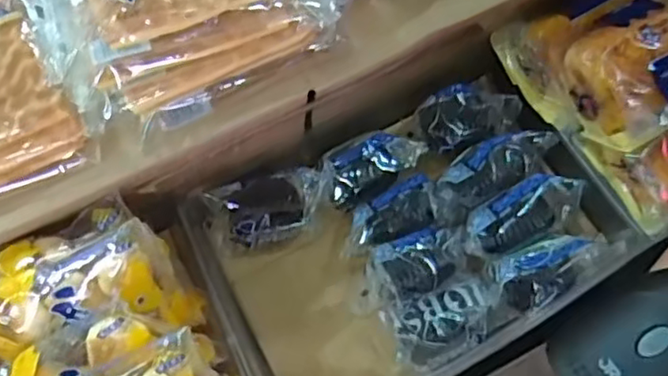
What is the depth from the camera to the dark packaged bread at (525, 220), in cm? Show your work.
Edge pixels: (465, 236), (583, 189)
Actual size across the line of sight ≈ 9.7 cm
Size in pixels = √((583 − 465)² + (236 − 189)²) = 127 px
Focal length ≈ 640 px
Depth = focal length × actual size / size in pixels = 640 × 9.7 / 127 = 48.9 cm
